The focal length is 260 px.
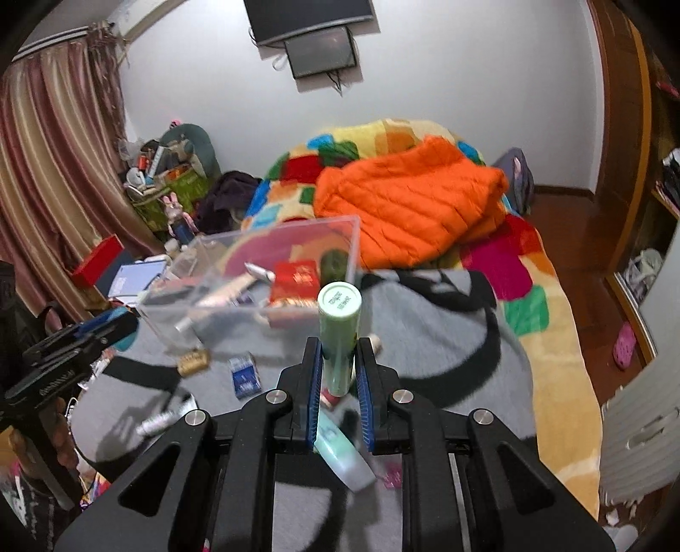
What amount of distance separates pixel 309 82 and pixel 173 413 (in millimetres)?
1770

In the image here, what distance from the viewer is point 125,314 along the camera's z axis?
6.37 inches

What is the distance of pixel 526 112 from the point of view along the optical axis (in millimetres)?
1122

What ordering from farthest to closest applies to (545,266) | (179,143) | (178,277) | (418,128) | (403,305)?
1. (179,143)
2. (418,128)
3. (545,266)
4. (178,277)
5. (403,305)

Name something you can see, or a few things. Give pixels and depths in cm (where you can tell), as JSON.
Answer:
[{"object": "pale green tube", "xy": [338, 327], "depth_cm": 9.1}, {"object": "small tan box", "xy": [194, 361], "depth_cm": 25.8}, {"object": "mint tube", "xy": [340, 454], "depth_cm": 15.8}, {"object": "clear box", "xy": [191, 306]}, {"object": "blue packet", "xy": [245, 375], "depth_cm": 23.7}]

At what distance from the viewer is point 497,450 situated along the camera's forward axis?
0.048 metres

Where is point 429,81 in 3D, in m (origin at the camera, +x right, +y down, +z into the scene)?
(0.583, -1.230, 1.179)

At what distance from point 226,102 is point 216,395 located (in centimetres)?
190.4

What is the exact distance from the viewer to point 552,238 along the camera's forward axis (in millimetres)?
1142

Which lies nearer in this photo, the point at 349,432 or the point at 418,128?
the point at 349,432

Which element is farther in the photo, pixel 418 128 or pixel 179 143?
pixel 179 143

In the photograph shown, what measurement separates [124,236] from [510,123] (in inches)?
110.51

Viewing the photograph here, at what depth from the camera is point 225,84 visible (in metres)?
1.305

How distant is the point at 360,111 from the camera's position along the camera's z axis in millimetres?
1407

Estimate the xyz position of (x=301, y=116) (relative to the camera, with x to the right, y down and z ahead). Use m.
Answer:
(-0.215, -1.092, 1.470)

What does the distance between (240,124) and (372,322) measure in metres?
1.837

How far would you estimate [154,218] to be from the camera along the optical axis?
1.607 meters

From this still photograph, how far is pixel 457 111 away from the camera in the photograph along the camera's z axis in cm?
128.1
